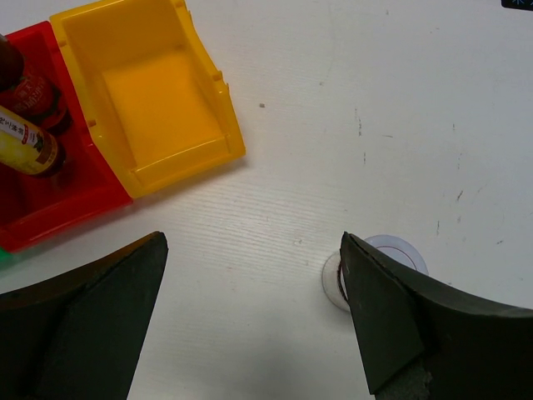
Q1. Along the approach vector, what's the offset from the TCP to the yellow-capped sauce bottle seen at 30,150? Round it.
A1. Approx. 13 cm

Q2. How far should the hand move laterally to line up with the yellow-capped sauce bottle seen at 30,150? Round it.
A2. Left 20 cm

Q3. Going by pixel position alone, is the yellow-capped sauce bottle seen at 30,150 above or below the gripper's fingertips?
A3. Above

